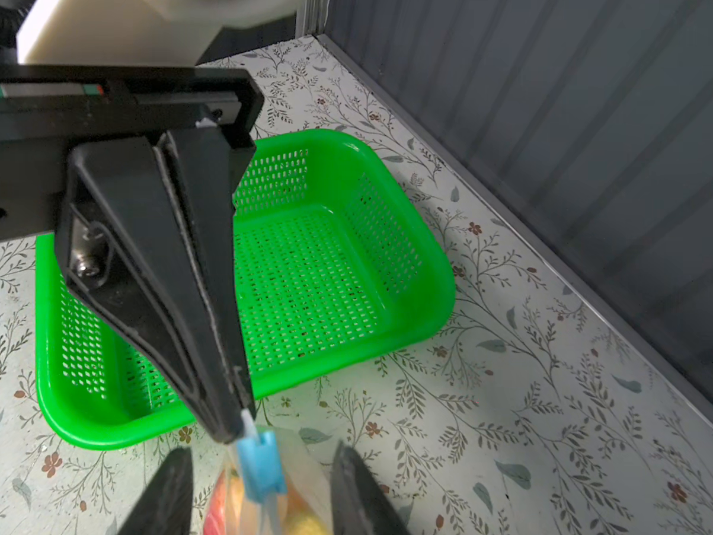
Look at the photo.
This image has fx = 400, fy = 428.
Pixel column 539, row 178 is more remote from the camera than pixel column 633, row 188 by 8.1 centimeters.
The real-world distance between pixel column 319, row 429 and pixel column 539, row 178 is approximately 41.4 centimeters.
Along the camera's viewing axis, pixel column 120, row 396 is 35.9 centimeters out.
